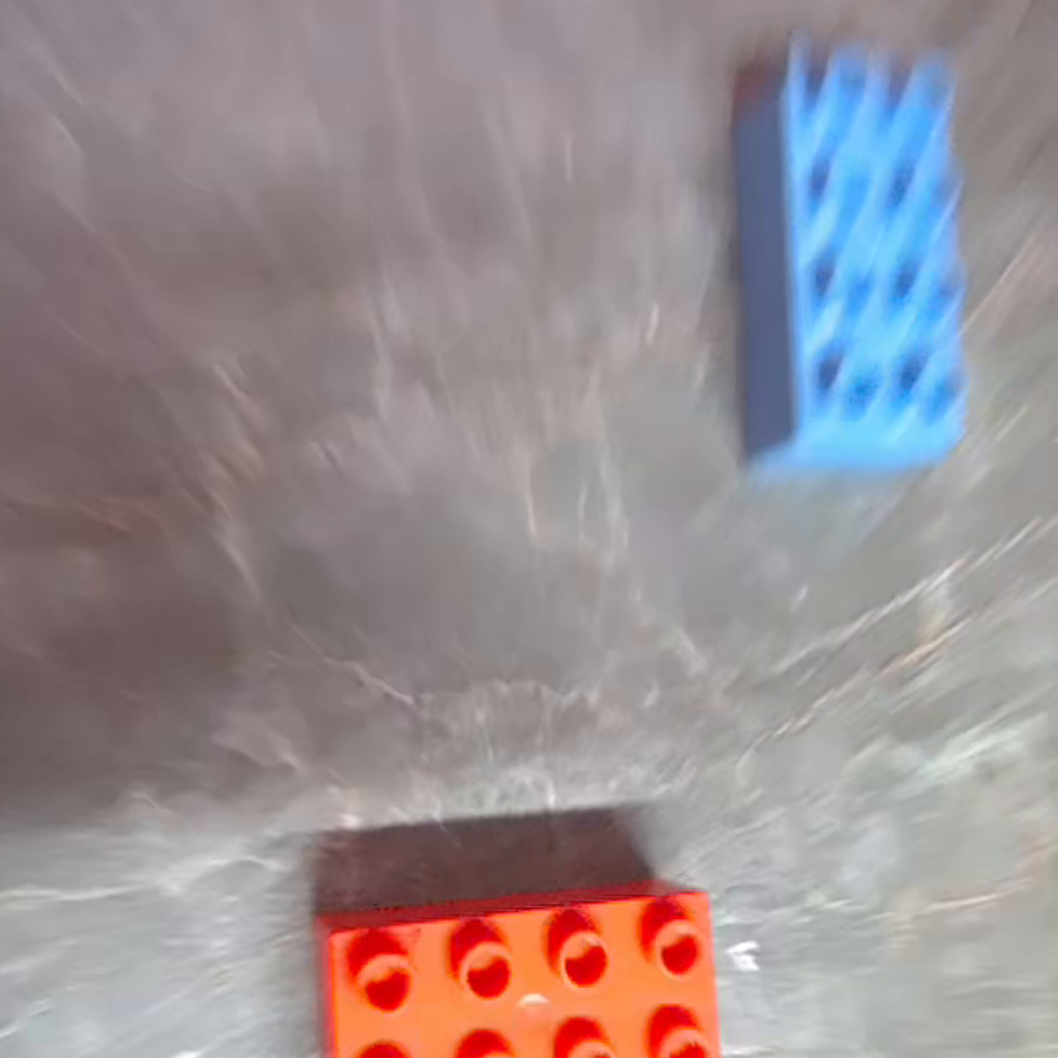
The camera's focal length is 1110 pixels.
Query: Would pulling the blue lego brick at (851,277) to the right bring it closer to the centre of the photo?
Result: no
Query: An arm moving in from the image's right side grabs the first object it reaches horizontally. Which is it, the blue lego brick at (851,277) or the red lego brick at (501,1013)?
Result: the blue lego brick
